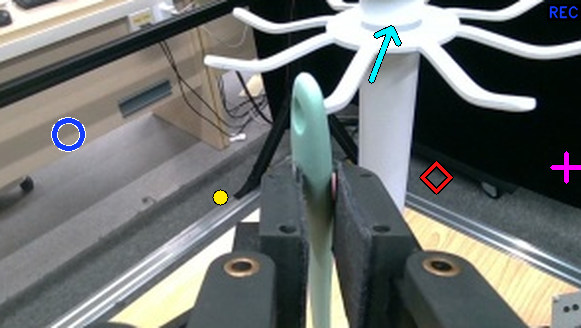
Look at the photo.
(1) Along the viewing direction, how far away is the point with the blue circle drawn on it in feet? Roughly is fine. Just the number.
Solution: 4
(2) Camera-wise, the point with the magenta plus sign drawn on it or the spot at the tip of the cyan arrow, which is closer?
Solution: spot at the tip of the cyan arrow
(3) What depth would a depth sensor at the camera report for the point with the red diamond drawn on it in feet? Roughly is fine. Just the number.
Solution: 5
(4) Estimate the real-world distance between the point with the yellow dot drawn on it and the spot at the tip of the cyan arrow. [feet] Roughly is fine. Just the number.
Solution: 5
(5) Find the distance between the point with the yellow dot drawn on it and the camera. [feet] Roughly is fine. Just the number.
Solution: 5
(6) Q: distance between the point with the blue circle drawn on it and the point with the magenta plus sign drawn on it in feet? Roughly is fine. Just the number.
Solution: 5
